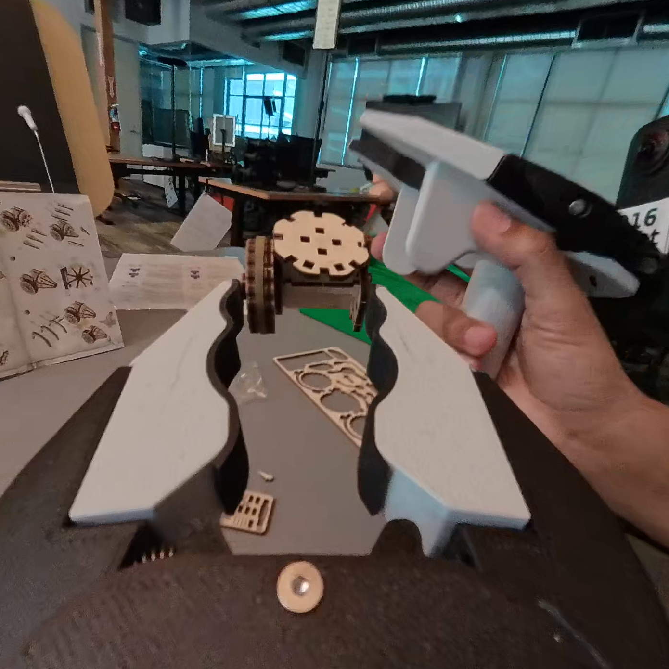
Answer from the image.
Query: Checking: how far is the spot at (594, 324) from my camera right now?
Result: 18.8 cm.
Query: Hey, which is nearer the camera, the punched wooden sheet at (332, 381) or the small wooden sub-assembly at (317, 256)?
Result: The small wooden sub-assembly.
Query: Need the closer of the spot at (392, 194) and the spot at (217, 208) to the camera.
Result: The spot at (217, 208).
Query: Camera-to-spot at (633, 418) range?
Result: 19.9 cm.
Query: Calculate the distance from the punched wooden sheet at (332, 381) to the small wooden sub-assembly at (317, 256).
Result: 28.6 cm.
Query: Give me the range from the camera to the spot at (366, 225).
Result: 329.7 cm.
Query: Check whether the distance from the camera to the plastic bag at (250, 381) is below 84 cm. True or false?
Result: True.
